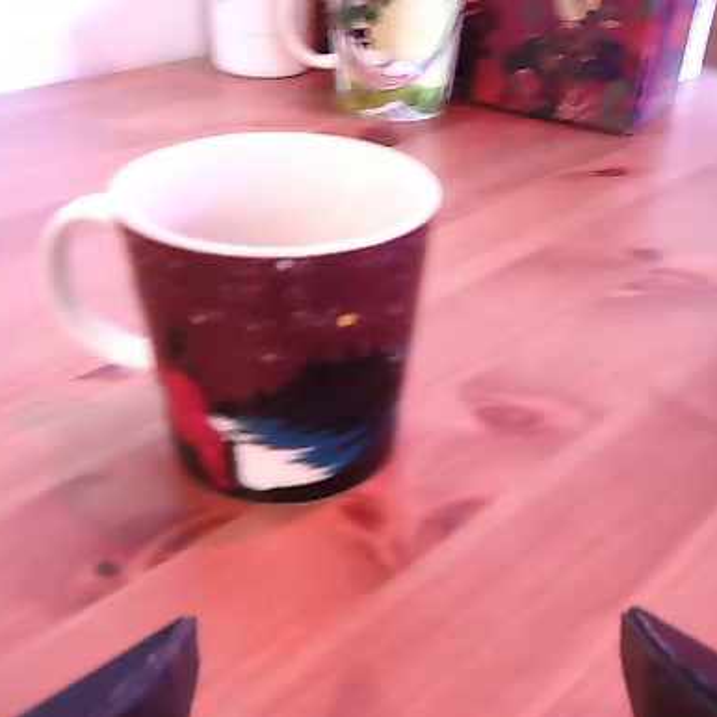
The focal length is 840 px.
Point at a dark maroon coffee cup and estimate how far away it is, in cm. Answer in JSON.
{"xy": [236, 283], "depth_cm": 18.4}
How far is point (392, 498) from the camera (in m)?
0.239
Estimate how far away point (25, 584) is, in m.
0.209
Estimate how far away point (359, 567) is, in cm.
21.8
